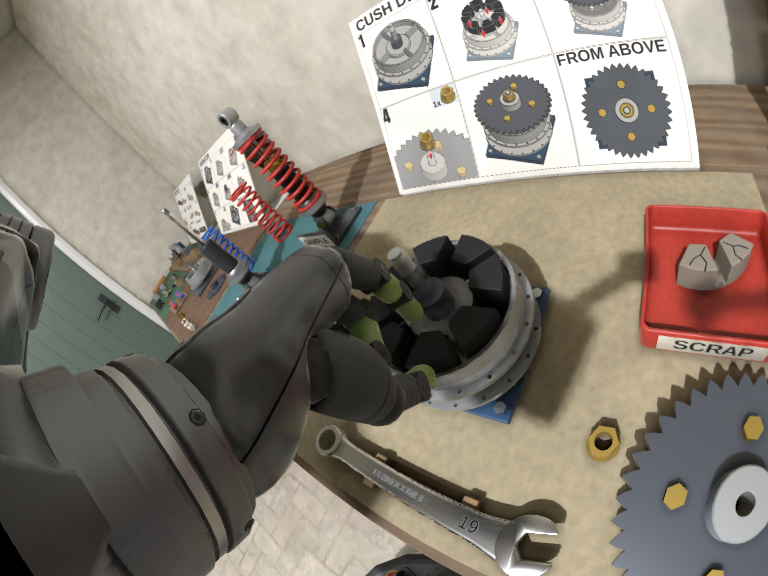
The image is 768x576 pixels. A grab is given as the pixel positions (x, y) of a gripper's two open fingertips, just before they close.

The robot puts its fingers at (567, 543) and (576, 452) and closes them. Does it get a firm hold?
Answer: No

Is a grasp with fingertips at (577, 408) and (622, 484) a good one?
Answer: Yes

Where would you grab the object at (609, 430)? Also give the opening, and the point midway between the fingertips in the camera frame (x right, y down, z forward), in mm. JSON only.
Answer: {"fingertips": [[574, 445], [632, 441]], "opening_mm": 41, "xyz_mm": [144, 103, 168]}

